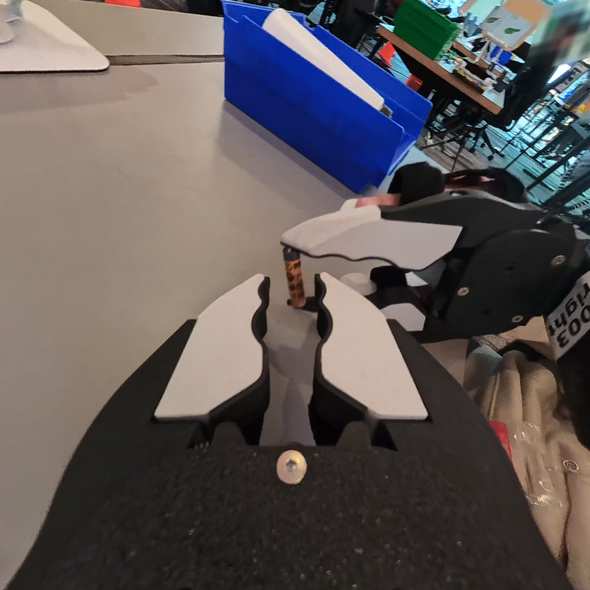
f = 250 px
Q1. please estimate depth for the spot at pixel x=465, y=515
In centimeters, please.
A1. Roughly 4.3 centimeters

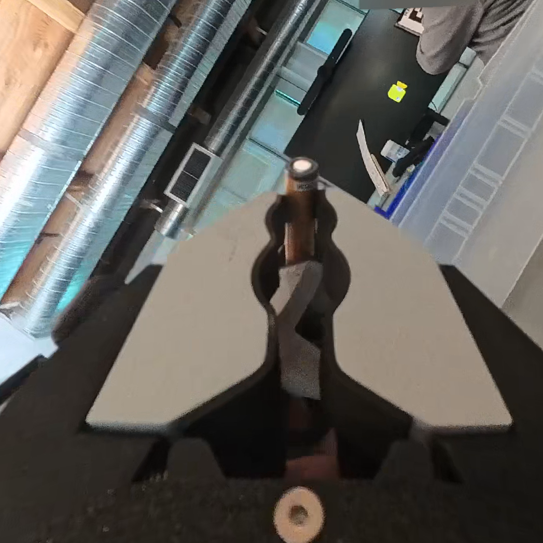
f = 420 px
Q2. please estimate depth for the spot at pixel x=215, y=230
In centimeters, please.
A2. Roughly 10.6 centimeters

